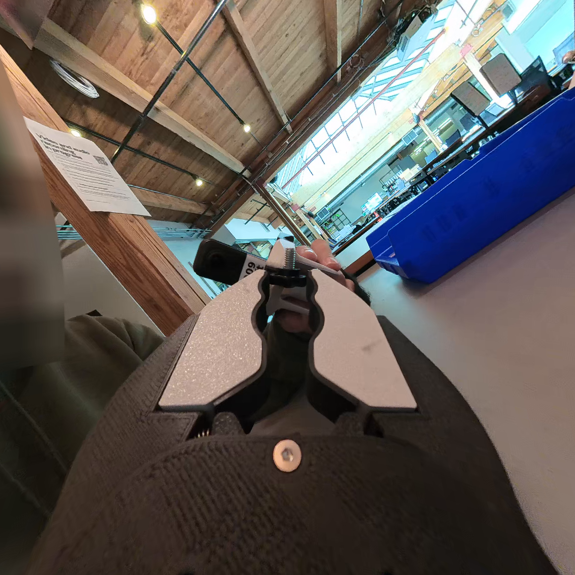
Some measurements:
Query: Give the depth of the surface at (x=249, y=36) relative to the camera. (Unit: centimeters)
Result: approximately 268 cm
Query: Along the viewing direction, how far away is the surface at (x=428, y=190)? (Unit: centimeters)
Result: approximately 52 cm
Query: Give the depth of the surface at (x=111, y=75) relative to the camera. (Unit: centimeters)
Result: approximately 211 cm
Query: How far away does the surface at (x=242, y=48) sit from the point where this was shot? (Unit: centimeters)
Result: approximately 304 cm
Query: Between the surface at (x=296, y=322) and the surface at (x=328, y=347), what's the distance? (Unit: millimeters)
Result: approximately 169 mm
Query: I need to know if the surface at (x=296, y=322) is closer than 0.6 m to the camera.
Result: yes
